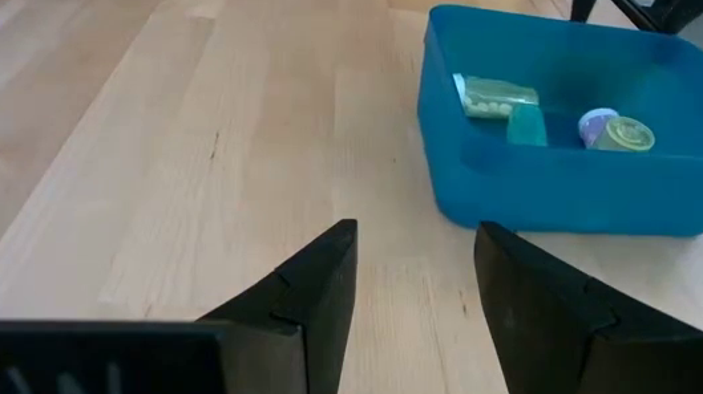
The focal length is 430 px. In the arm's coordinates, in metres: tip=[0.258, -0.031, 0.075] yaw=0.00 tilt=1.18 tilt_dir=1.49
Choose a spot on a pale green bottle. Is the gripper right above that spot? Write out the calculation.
Pale green bottle: at (497, 97)
Where the gripper would land: (364, 377)
Offset right in the image ~ 0.080 m
Offset up in the image ~ 0.173 m
Image right, in the arm's axes = (cos(yaw), sin(yaw)) = (cos(0.00), sin(0.00)) = (1.000, 0.000)
Image up, in the arm's axes = (-sin(yaw), cos(yaw)) = (0.000, 1.000)
Move = offset right * image right + offset up * image up = 0.080 * (1.000, 0.000) + 0.173 * (0.000, 1.000) = (0.080, 0.173) m
Target = tip + move = (0.258, -0.031) + (0.080, 0.173) = (0.338, 0.142) m
Distance to move = sqrt(0.080**2 + 0.173**2) = 0.191 m
Lined up (within 0.02 m)? 0.191 >= 0.02, so no
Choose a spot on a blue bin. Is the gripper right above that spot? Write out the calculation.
Blue bin: at (614, 190)
Where the gripper would land: (364, 377)
Offset right in the image ~ 0.112 m
Offset up in the image ~ 0.076 m
Image right, in the arm's axes = (cos(yaw), sin(yaw)) = (cos(0.00), sin(0.00)) = (1.000, 0.000)
Image up, in the arm's axes = (-sin(yaw), cos(yaw)) = (0.000, 1.000)
Move = offset right * image right + offset up * image up = 0.112 * (1.000, 0.000) + 0.076 * (0.000, 1.000) = (0.112, 0.076) m
Target = tip + move = (0.258, -0.031) + (0.112, 0.076) = (0.370, 0.045) m
Distance to move = sqrt(0.112**2 + 0.076**2) = 0.135 m
Lined up (within 0.02 m)? 0.135 >= 0.02, so no
